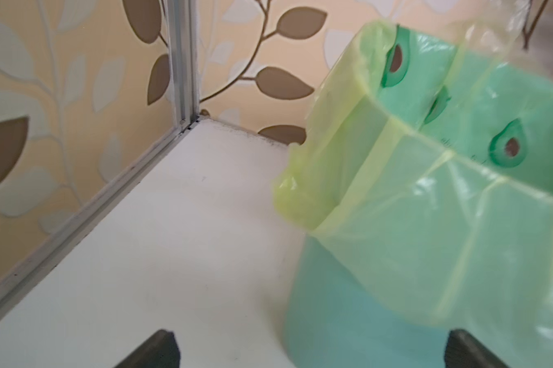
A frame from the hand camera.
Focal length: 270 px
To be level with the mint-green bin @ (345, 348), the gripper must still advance 7.3 cm.
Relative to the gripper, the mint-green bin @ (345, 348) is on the right.
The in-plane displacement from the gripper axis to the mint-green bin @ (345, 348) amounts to 2.5 cm to the right and 10.9 cm down.
